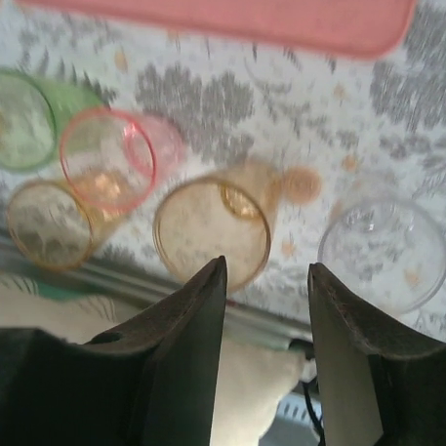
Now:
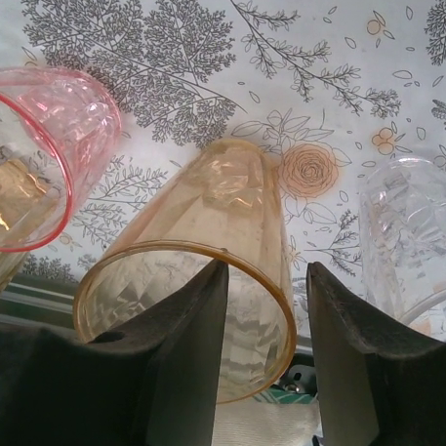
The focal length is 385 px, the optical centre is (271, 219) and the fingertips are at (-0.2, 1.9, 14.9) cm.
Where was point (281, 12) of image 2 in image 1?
[282, 85]
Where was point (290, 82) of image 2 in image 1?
[288, 127]
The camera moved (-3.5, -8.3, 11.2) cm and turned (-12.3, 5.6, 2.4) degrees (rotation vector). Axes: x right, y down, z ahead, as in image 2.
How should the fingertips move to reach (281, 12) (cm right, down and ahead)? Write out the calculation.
Same point in image 1: (282, 85)
Lens distortion: small
Without the rotation = (282, 85) rotated by (12.3, -5.6, -2.4) degrees = (235, -17)
Parallax in x = 235 - 281 = -46 px
Pixels from centre = 235 - 271 = -36 px
Depth = (focal length × move right - pixels from centre × move ahead) / parallax = (385 × (-3.5) - (-36) × 11.2) / (-46) = (-1347.5 - (-403.2)) / (-46) = -944.3 / (-46) = 20.5 cm
Right of the camera = (x - centre x) × depth / focal length = (281 - 271) × 20.5 / 385 = 0.5 cm
Down from the camera = (y - centre y) × depth / focal length = (12 - 219) × 20.5 / 385 = -11.0 cm
Offset = (right, down, depth) - fingertips = (0.5, -11.0, 20.5) - (-0.2, 1.9, 14.9) = (0.7, -12.9, 5.6) cm
Would closing now pinch that exact spot? no
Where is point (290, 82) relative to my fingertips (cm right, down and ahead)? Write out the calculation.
Same point in image 1: (288, 127)
Lens distortion: small
Without the rotation = (288, 127) rotated by (12.3, -5.6, -2.4) degrees = (244, 33)
Parallax in y = 33 - 82 = -49 px
Pixels from centre = 33 - 219 = -186 px
Depth = (focal length × move down - pixels from centre × move ahead) / parallax = (385 × (-8.3) - (-186) × 11.2) / (-49) = (-3195.5 - (-2083.2)) / (-49) = -1112.3 / (-49) = 22.7 cm
Right of the camera = (x - centre x) × depth / focal length = (290 - 271) × 22.7 / 385 = 1.1 cm
Down from the camera = (y - centre y) × depth / focal length = (82 - 219) × 22.7 / 385 = -8.1 cm
Offset = (right, down, depth) - fingertips = (1.1, -8.1, 22.7) - (-0.2, 1.9, 14.9) = (1.3, -10.0, 7.8) cm
Would closing now pinch that exact spot? no
